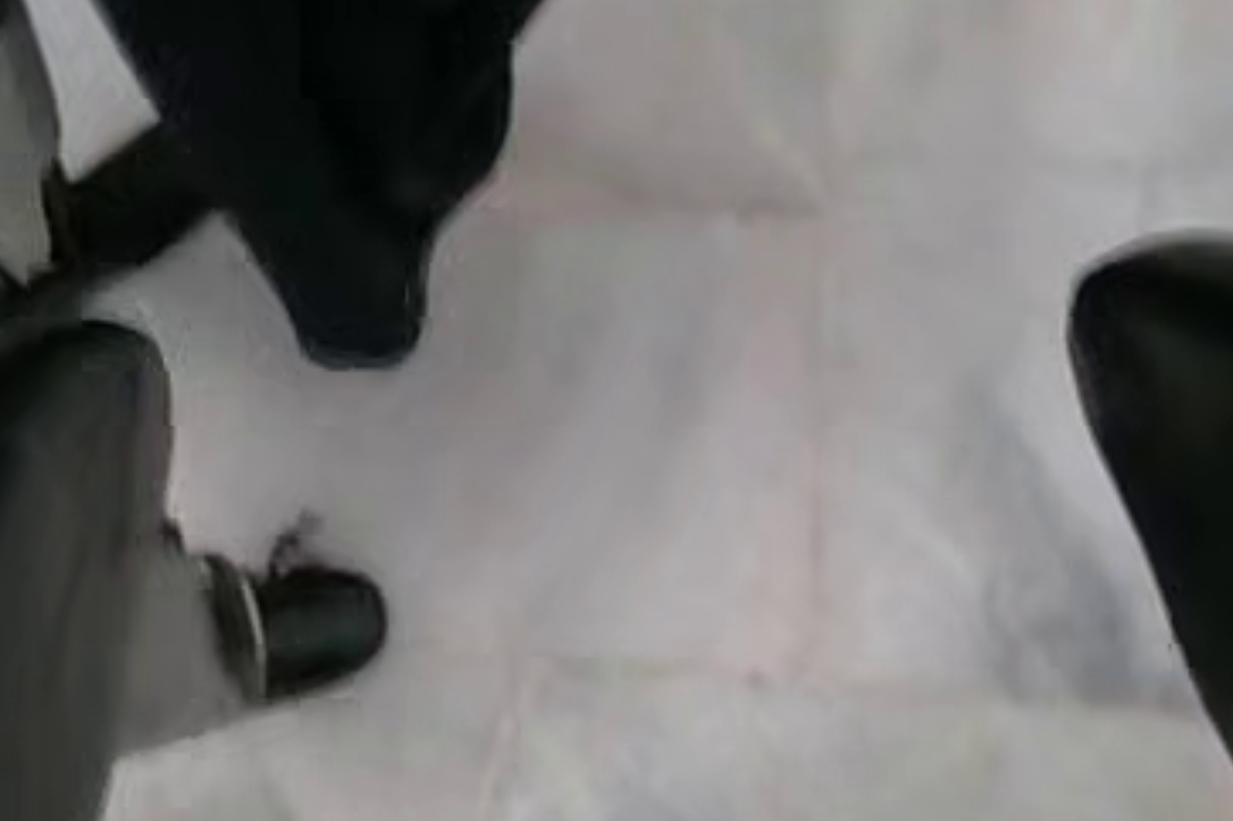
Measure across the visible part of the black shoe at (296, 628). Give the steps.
Actual span ≈ 6.7 cm
Opposite edges: (296, 567), (296, 696)
Apparent span = 696 − 567 = 129 px
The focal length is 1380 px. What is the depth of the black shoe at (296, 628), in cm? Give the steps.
Depth = focal length × actual span / apparent span = 1380 × 6.7 / 129 = 71.7 cm
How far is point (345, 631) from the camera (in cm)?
72.0
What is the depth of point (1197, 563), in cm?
8.8
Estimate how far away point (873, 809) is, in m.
0.739
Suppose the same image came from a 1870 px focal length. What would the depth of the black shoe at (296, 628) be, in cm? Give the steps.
Depth = focal length × actual span / apparent span = 1870 × 6.7 / 129 = 97.1 cm
